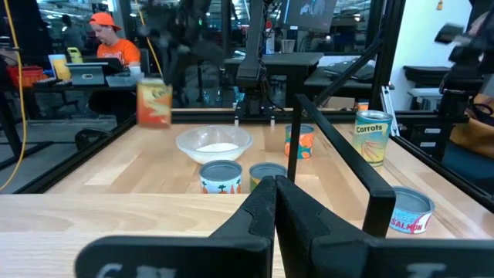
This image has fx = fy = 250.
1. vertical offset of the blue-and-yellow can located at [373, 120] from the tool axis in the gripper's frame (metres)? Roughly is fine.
0.07m down
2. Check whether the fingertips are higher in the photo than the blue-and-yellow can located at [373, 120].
No
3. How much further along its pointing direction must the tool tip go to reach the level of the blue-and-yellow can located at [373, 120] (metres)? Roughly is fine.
0.35m
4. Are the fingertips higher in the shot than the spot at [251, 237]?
Yes
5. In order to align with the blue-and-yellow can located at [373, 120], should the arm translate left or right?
Right
